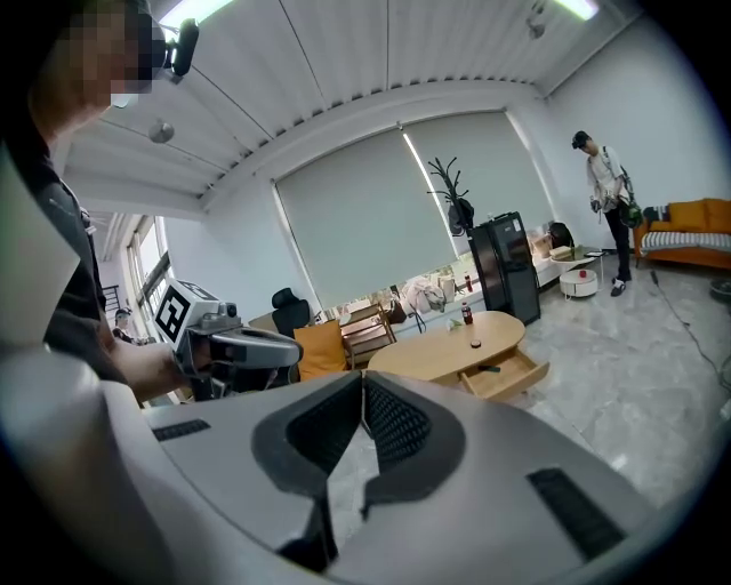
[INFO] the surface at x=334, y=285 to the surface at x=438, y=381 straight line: 5 feet
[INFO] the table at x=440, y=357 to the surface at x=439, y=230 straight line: 5 feet
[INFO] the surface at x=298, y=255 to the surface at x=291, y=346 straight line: 7 feet
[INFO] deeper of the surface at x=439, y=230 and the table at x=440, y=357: The surface at x=439, y=230
